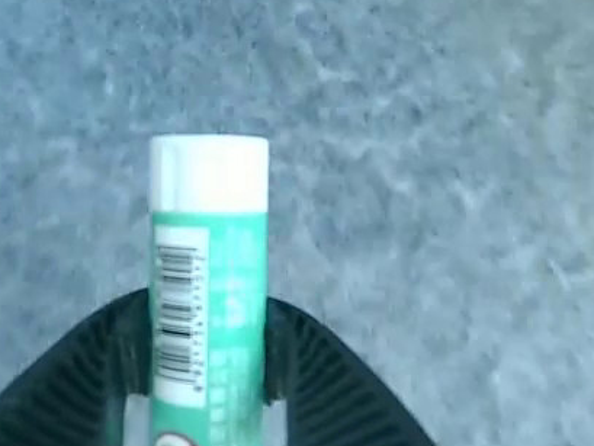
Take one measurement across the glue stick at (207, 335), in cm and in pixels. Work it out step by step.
True size ≈ 2.0 cm
Edges: (152, 335), (263, 337)
Size in pixels = √((263 − 152)² + (337 − 335)²) = 111 px
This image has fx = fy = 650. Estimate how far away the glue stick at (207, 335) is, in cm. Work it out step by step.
Distance from the camera = focal length × true size ÷ size in pixels = 650 × 2.0 ÷ 111 = 11.7 cm
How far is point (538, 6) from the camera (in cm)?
15.8
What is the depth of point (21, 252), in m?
0.17
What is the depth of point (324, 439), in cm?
9.1
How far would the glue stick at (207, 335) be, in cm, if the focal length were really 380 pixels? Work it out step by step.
Distance from the camera = focal length × true size ÷ size in pixels = 380 × 2.0 ÷ 111 = 6.8 cm
